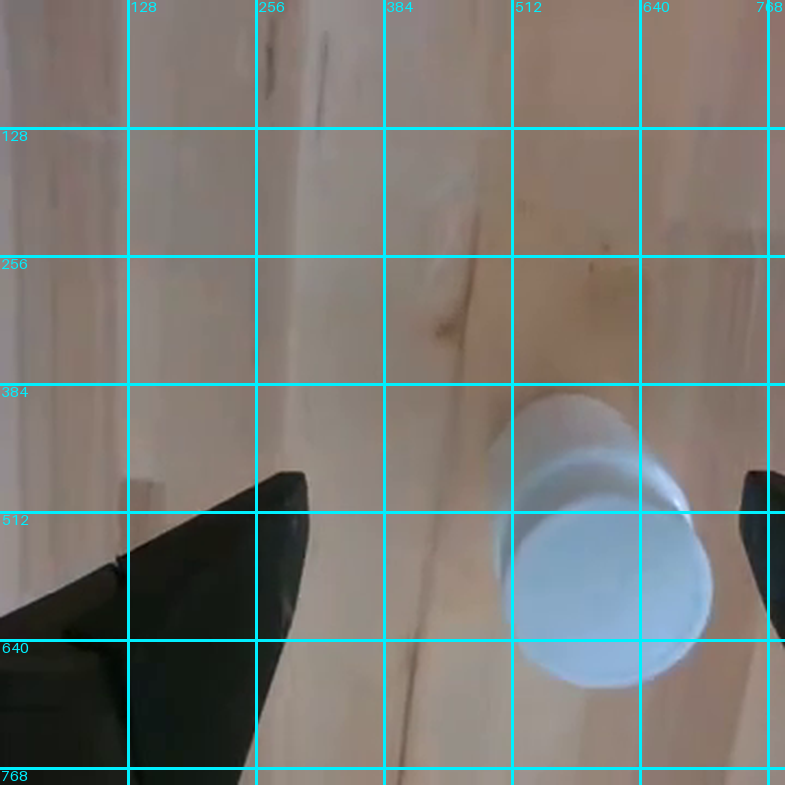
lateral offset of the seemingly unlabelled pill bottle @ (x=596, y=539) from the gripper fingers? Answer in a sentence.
The left-right offset of the seemingly unlabelled pill bottle @ (x=596, y=539) with respect to the end effector is 0.9 centimeters to the right.
